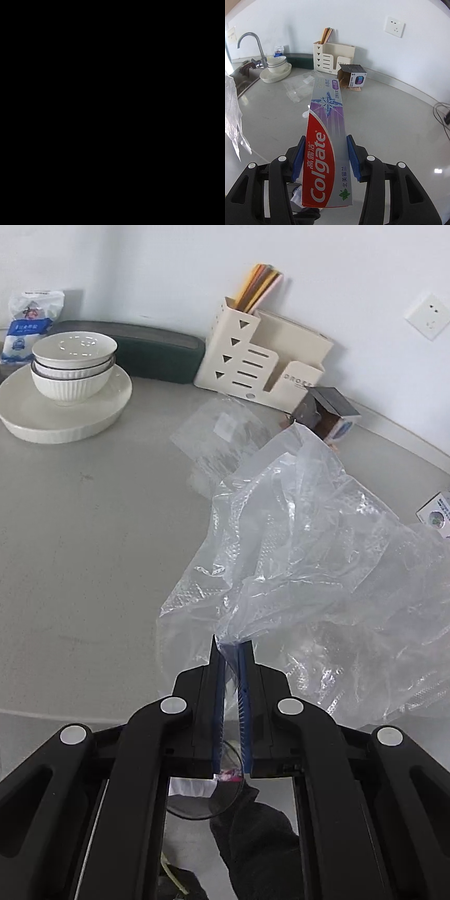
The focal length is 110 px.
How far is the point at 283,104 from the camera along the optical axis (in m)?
0.393

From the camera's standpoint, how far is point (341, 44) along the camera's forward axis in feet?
1.521

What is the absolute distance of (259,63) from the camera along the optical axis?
0.540 m

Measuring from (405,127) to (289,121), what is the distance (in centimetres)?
45.8

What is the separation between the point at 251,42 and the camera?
1.911ft

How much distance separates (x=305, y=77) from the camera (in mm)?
522

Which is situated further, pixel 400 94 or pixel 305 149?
pixel 400 94

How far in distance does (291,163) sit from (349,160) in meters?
0.056

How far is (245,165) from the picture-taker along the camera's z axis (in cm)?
21.3

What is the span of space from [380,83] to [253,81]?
76.4 cm

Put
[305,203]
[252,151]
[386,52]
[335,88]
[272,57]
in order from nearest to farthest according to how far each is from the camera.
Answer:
[305,203] → [335,88] → [252,151] → [386,52] → [272,57]

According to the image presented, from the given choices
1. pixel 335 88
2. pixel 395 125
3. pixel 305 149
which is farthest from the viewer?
pixel 395 125

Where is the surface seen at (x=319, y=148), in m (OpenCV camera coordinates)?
(-0.017, 0.035, 0.098)

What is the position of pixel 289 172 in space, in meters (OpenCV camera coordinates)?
(-0.033, 0.042, 0.062)

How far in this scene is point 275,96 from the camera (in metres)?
0.418

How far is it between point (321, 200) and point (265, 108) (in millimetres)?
426

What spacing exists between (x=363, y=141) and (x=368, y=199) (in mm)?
300

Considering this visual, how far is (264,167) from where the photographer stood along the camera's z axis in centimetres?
6.1

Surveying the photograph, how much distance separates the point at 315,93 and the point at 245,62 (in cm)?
120.3

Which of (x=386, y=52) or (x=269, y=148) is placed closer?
(x=269, y=148)

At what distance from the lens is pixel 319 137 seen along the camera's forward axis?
0.106 m

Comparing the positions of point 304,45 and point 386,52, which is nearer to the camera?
point 386,52

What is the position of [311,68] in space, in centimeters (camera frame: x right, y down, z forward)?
(-14.4, -25.9, 57.1)
